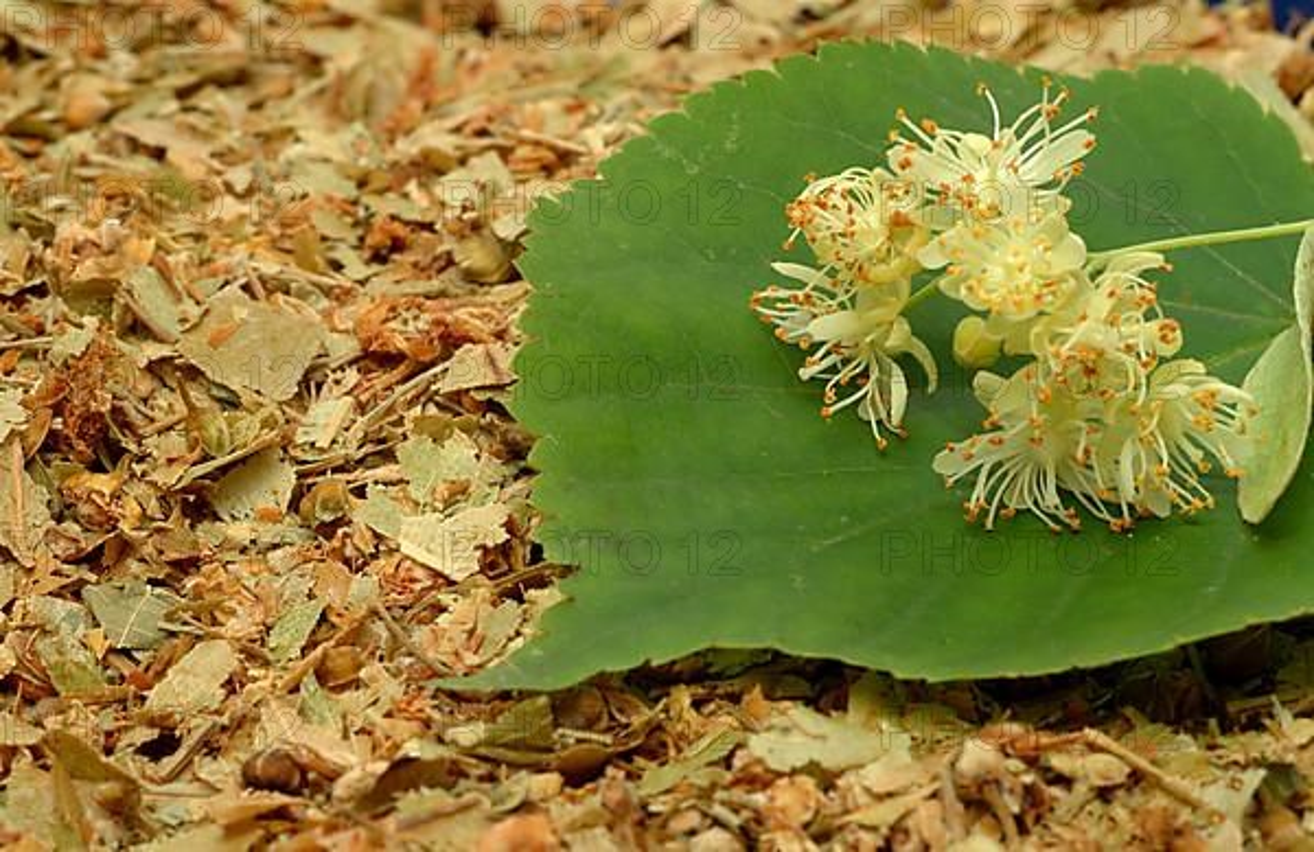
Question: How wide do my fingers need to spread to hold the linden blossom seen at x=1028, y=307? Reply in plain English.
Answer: Approximately 3 centimeters.

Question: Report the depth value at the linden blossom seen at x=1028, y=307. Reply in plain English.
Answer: Its depth is about 19 centimeters.

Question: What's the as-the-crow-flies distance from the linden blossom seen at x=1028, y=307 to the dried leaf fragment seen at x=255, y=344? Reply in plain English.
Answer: I get 7 centimeters.

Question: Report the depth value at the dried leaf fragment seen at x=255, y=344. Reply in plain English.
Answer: Looks like 23 centimeters.

